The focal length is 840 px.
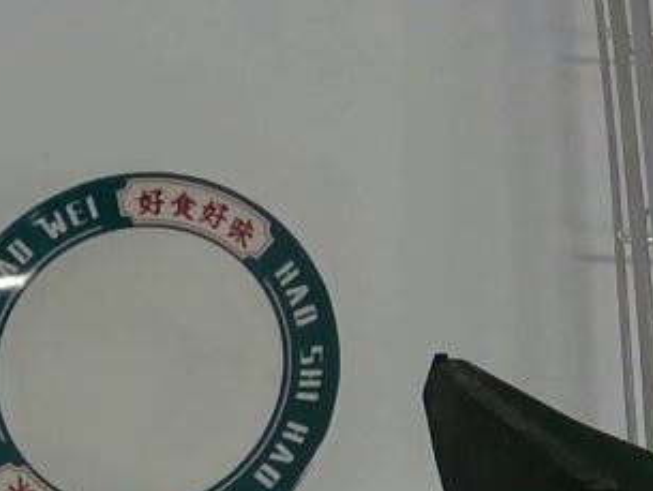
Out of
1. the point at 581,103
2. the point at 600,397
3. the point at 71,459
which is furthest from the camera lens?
the point at 581,103

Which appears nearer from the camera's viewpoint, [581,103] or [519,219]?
[519,219]

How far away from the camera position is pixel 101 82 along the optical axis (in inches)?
17.41

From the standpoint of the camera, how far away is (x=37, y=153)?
0.423m

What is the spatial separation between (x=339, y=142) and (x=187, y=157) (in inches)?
3.04

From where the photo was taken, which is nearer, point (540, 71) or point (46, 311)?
point (46, 311)

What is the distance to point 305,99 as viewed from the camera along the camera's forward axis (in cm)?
44.0

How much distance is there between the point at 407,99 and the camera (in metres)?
0.442

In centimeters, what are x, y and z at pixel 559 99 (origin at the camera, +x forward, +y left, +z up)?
(44.4, -11.5, 7.3)

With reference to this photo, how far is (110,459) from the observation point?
14.13 inches

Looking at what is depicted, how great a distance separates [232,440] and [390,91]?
0.646ft

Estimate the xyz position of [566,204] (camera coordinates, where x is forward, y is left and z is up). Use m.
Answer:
(0.420, -0.113, 0.019)

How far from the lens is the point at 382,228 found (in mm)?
411

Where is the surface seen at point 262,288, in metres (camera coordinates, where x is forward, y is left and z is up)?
(0.393, 0.031, -0.020)

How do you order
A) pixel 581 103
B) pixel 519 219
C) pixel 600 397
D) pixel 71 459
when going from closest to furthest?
pixel 71 459 < pixel 600 397 < pixel 519 219 < pixel 581 103

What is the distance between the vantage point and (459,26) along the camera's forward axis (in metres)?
0.461

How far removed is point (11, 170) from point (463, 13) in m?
0.253

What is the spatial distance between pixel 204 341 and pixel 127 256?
5.8cm

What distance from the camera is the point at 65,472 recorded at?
0.356m

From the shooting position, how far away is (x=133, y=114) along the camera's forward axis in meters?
0.434

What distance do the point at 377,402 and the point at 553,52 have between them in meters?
0.208

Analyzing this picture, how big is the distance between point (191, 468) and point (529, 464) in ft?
0.898

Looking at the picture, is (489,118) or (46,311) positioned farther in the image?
(489,118)
